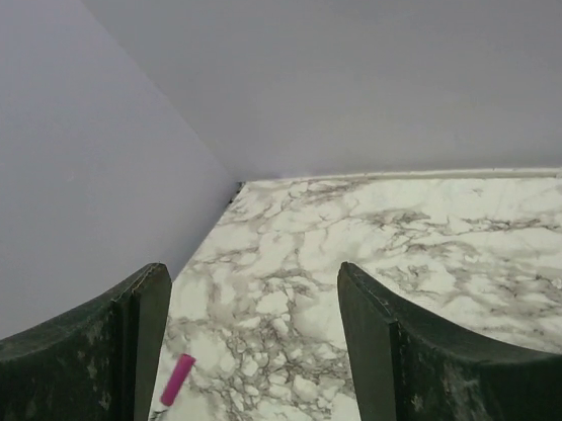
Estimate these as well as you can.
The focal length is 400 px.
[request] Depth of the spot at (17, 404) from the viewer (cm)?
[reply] ~5.8 centimetres
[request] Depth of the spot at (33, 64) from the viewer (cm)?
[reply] ~62.7 centimetres
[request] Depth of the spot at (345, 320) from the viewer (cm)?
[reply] ~13.4 centimetres
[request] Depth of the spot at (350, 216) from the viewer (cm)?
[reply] ~61.8 centimetres
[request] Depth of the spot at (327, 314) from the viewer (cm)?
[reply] ~51.0 centimetres
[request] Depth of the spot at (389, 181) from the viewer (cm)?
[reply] ~62.5 centimetres
